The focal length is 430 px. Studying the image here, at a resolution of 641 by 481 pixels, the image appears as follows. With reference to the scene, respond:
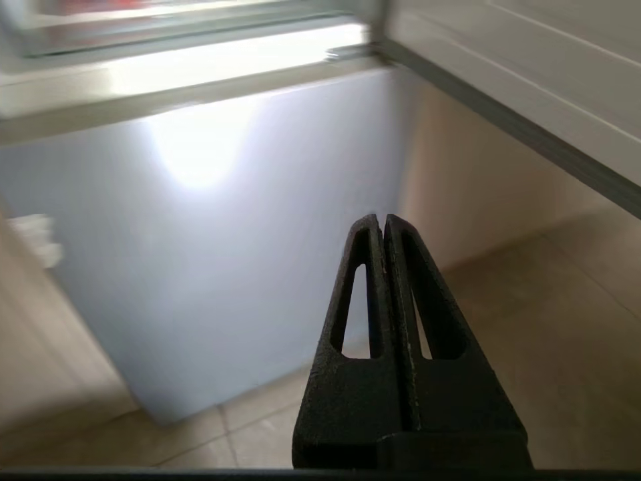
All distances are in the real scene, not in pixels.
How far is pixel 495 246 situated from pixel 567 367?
1.265 ft

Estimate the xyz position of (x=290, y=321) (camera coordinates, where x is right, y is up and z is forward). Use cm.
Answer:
(-6.3, -17.5, 93.9)

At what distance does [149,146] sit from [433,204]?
658mm

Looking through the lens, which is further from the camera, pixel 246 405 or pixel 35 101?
pixel 246 405

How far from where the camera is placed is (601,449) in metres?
0.904

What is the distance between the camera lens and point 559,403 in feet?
3.216

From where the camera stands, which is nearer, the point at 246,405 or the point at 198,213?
the point at 198,213

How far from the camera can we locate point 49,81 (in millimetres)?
523

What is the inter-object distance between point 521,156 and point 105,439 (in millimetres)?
1188

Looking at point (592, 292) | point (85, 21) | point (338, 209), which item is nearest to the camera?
point (85, 21)

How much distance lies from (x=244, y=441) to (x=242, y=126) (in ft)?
2.373

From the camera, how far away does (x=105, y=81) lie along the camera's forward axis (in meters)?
0.555

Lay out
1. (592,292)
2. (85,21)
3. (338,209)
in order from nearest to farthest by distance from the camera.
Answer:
(85,21)
(338,209)
(592,292)

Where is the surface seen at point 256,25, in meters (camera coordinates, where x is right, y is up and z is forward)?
(-0.086, 0.293, 0.597)

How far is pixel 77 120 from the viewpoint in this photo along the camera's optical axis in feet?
1.756

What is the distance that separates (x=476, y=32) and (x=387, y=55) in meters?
0.188

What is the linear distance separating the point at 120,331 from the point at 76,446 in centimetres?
46.3

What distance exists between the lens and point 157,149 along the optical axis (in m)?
0.580

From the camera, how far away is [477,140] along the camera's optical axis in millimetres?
931

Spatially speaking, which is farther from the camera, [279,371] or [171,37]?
[279,371]

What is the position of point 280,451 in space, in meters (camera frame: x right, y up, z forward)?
(-0.089, -0.468, 0.964)

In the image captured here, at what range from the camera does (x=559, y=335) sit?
3.611 ft

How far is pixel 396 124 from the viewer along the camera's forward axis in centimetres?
72.1
